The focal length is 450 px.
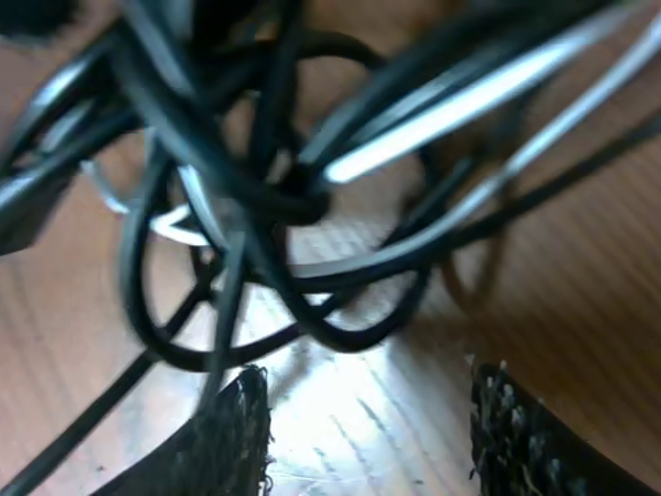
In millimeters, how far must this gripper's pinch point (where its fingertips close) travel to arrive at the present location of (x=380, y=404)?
37

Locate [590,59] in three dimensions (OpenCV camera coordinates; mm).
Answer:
(65, -47, 107)

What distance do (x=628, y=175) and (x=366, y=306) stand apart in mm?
76

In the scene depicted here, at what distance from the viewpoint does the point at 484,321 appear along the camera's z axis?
0.386 ft

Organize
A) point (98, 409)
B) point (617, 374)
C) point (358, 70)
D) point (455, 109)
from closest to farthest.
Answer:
point (455, 109)
point (617, 374)
point (358, 70)
point (98, 409)

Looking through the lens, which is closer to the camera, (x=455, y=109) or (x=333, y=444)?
(x=455, y=109)

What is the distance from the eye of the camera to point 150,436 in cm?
16.3

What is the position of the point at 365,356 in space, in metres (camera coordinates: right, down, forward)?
(0.011, 0.032, 0.131)

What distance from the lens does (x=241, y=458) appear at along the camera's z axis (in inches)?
3.15

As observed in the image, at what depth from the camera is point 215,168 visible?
6.6 centimetres

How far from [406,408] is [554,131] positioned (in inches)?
3.34

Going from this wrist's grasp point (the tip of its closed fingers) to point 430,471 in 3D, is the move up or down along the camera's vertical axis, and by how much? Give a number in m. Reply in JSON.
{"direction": "down", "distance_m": 0.028}

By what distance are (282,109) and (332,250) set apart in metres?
0.061

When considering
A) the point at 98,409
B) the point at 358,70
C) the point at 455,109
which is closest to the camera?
the point at 455,109

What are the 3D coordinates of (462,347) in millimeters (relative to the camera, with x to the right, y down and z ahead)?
(36, 27, 120)

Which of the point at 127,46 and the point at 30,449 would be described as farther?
the point at 30,449

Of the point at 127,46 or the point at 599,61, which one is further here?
the point at 599,61

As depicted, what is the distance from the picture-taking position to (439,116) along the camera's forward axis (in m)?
0.060

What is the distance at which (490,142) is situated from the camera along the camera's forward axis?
4.58 inches

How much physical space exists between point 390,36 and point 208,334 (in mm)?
110

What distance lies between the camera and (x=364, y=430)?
0.431 feet

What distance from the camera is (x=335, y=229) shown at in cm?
13.5

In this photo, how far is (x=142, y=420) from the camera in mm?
165

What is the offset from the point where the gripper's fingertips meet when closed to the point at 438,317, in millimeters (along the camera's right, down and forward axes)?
(24, -15, 28)

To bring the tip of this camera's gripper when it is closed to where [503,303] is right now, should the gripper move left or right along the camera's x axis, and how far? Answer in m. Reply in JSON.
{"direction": "right", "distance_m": 0.039}

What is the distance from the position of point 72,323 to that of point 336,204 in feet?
0.389

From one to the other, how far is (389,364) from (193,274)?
73mm
